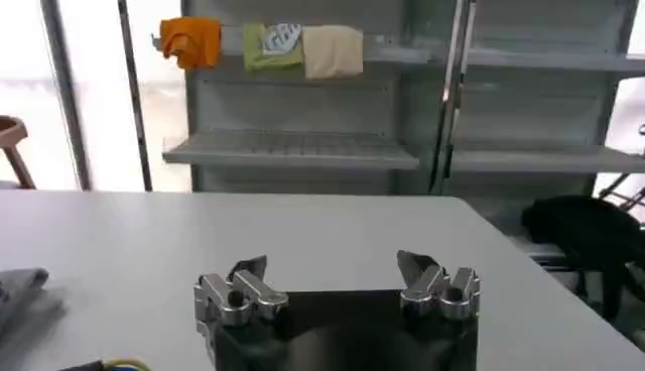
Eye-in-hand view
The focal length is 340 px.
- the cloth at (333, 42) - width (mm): 183
